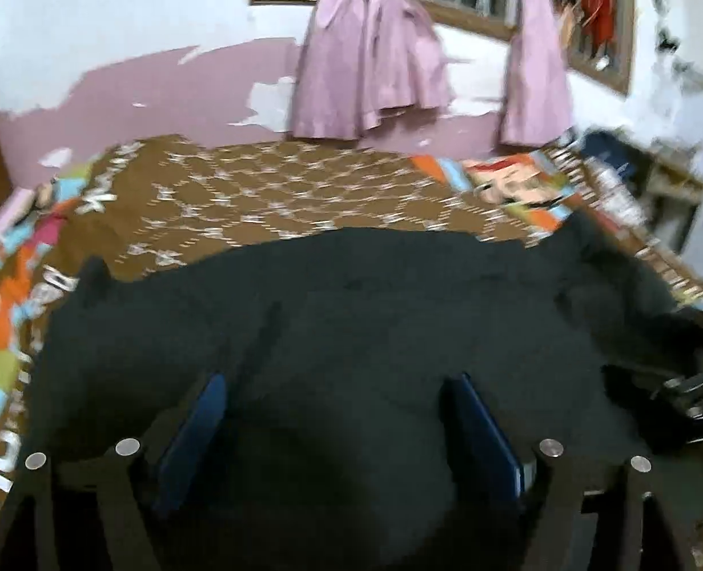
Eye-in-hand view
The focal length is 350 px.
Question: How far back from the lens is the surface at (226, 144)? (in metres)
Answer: 0.904 m

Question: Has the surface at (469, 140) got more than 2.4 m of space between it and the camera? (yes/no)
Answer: no

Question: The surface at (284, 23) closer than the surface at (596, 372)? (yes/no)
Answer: no

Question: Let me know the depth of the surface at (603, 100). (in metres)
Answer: 1.133 m

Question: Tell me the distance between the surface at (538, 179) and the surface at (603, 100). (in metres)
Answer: 0.799 m

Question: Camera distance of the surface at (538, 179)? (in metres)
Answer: 0.957 m

